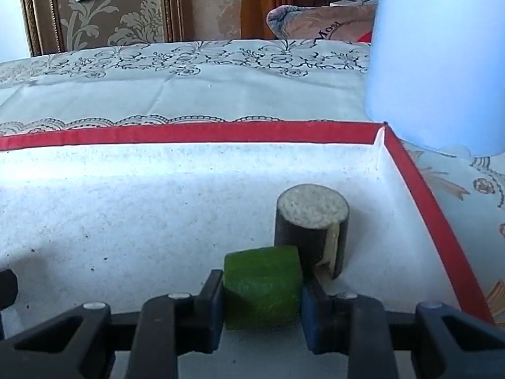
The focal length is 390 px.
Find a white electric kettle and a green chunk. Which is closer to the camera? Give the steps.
White electric kettle: at (454, 65), depth ≈ 25.9 cm
Green chunk: at (263, 279), depth ≈ 13.0 cm
Depths: 13.0 < 25.9
Closer to the camera: green chunk
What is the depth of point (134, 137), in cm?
24.6
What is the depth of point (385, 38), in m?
0.29
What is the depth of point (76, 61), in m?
0.51
